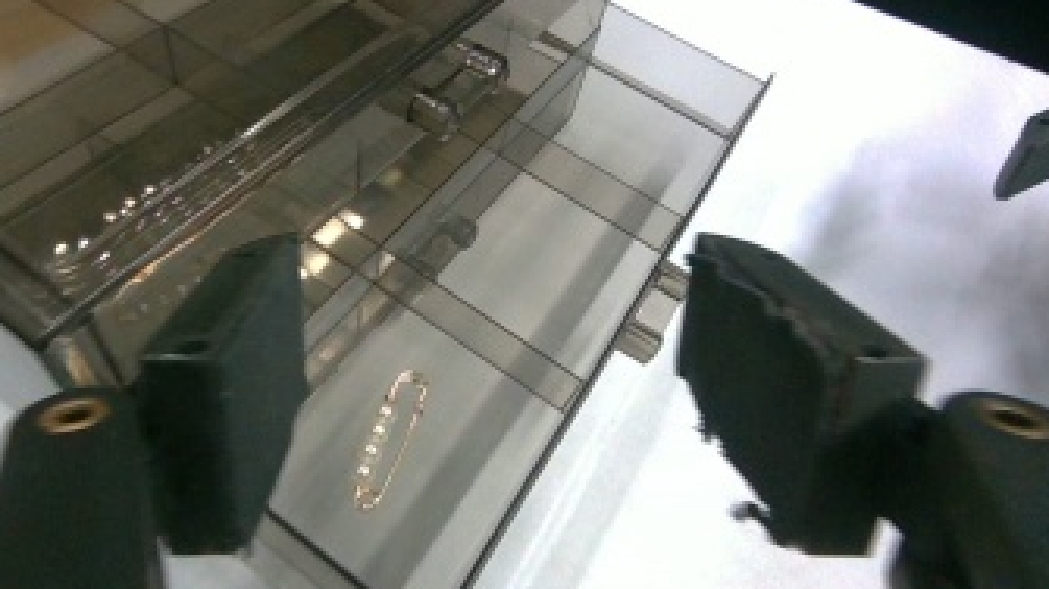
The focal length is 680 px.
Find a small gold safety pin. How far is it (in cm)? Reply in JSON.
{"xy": [389, 440], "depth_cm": 20.7}
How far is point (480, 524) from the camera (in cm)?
19.5
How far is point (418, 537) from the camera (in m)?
0.19
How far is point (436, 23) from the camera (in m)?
0.17
